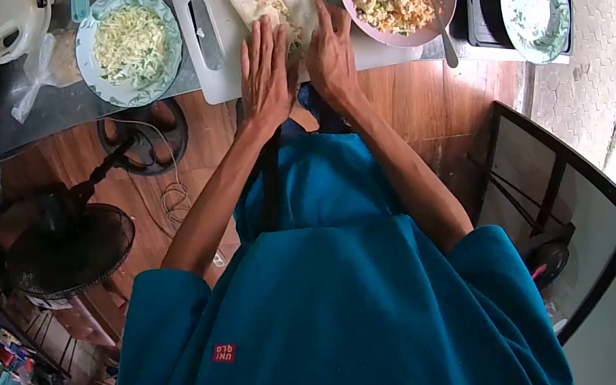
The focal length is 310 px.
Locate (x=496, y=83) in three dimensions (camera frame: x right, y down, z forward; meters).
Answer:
(0.962, -0.501, 1.270)

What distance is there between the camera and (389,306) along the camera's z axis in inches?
9.56

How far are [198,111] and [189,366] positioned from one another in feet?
4.12

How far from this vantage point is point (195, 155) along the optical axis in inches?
55.56

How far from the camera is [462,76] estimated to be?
49.15 inches

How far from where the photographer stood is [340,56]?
1.333 ft

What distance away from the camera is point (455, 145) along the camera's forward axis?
147.8 cm

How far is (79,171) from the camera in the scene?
4.582 ft

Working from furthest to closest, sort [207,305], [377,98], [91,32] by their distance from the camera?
[377,98]
[91,32]
[207,305]

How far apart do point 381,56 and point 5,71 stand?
0.80 metres

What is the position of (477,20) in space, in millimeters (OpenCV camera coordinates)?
(319, -289, 432)

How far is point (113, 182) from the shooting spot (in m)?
1.45

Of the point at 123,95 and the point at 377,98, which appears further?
the point at 377,98

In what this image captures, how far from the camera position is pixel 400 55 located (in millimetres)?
485

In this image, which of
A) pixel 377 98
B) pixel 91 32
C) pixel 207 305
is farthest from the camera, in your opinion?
pixel 377 98

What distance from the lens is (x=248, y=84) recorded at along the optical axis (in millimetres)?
459

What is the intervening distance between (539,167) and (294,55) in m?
1.38

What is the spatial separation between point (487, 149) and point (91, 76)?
1672mm

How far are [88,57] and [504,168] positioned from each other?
1719 millimetres

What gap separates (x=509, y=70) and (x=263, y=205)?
148.3cm

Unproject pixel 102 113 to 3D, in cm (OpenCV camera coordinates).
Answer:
(-41.8, -16.0, 52.2)
